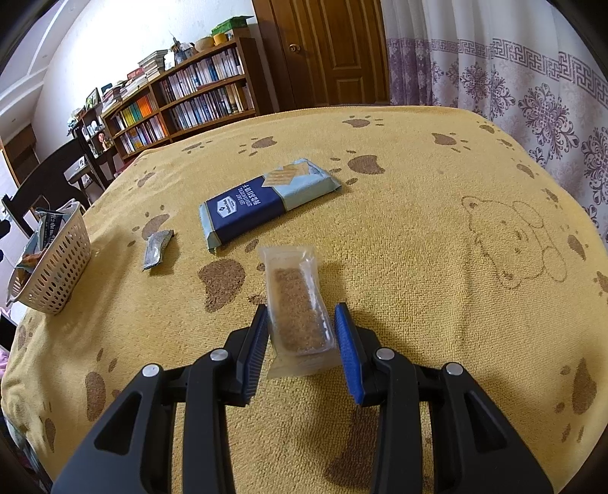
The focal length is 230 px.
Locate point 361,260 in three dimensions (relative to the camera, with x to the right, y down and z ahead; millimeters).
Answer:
(39, 7, 150)

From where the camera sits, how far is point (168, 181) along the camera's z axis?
11.82 inches

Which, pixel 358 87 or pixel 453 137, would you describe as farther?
pixel 358 87

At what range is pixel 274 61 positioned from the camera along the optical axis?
1.185m

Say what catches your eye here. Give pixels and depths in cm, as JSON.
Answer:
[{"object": "yellow cloth", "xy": [418, 236], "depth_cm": 15.3}, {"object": "bar", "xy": [298, 308], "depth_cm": 12.3}]

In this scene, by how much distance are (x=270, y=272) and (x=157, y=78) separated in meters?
1.908

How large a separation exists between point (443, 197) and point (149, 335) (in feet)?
0.869

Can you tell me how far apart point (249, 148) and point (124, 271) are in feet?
0.782

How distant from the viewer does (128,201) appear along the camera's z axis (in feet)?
0.968

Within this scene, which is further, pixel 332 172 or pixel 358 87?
pixel 358 87

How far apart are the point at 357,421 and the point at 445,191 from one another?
0.195m

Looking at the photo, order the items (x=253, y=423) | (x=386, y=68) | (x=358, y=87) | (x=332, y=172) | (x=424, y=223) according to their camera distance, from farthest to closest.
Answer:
(x=358, y=87) → (x=386, y=68) → (x=332, y=172) → (x=424, y=223) → (x=253, y=423)

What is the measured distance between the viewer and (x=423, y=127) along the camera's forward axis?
0.281 metres

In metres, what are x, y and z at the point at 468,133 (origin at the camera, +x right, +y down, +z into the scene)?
(0.255, -0.180, 0.258)

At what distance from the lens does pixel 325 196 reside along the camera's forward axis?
202 mm

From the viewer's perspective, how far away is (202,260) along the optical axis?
0.586ft

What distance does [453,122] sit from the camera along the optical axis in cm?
28.8

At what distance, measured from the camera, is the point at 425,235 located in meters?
0.152
